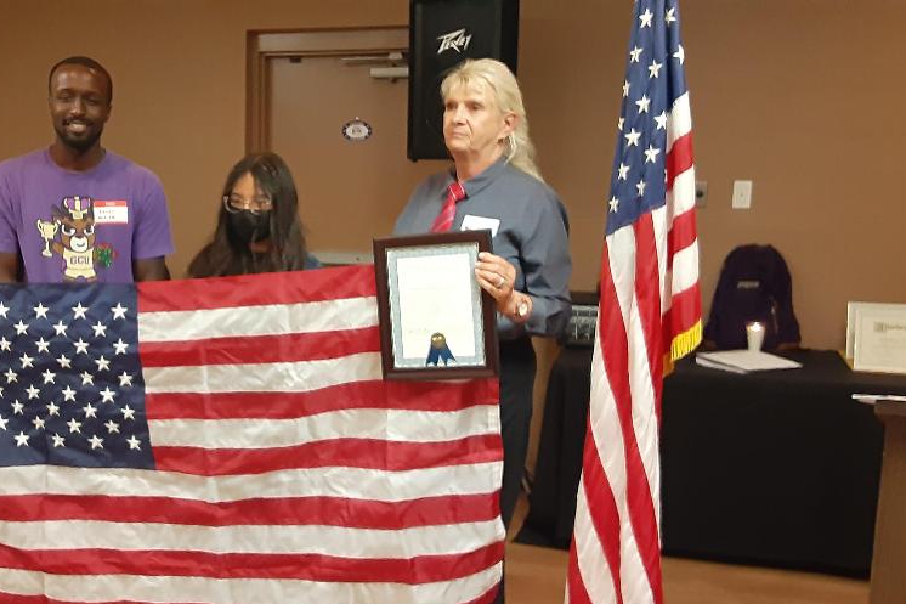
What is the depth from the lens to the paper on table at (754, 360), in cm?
367.6
